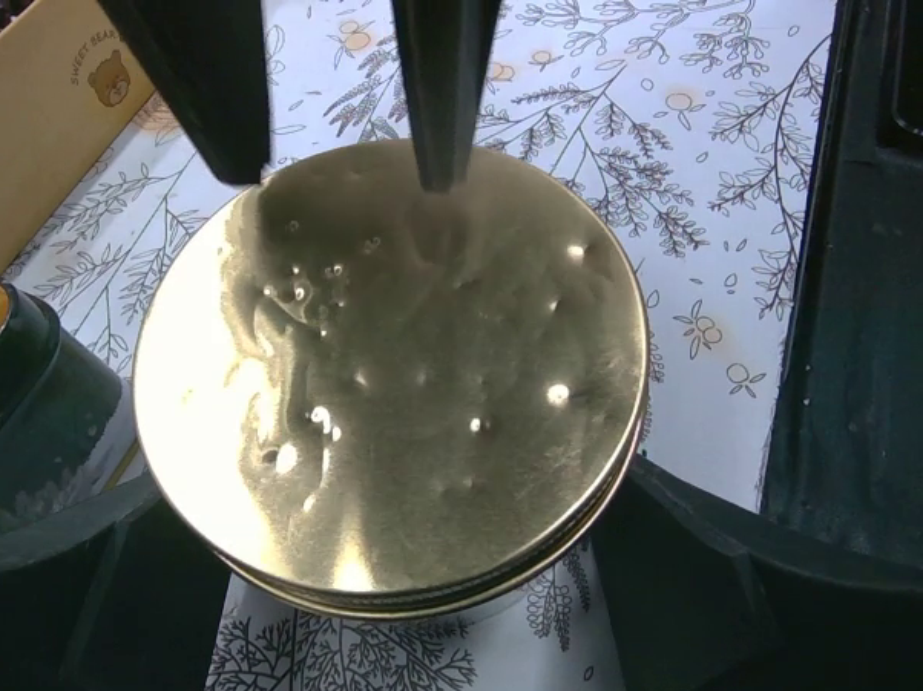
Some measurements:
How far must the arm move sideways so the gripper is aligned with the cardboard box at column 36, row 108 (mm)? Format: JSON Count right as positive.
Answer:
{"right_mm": -128}
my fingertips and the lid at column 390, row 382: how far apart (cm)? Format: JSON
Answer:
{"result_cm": 6.1}
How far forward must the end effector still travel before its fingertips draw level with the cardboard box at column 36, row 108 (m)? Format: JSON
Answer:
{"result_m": 0.113}
